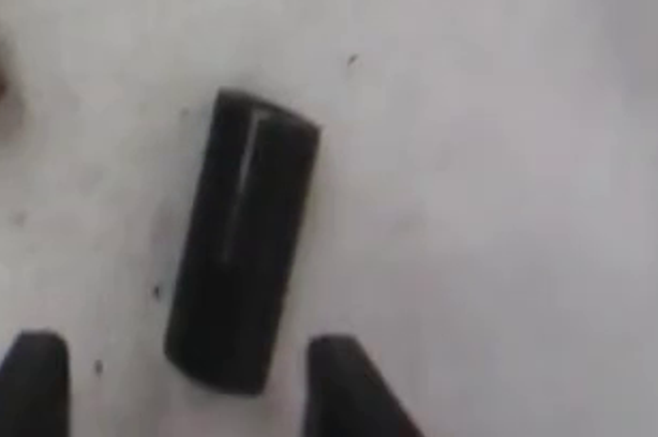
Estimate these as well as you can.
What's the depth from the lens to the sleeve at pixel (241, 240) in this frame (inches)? 5.9 in
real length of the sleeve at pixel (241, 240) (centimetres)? 4.2 cm
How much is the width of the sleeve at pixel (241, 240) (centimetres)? 1.6 cm
